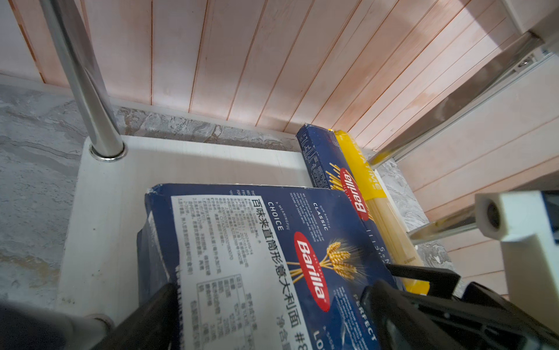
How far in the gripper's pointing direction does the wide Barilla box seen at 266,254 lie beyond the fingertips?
33mm
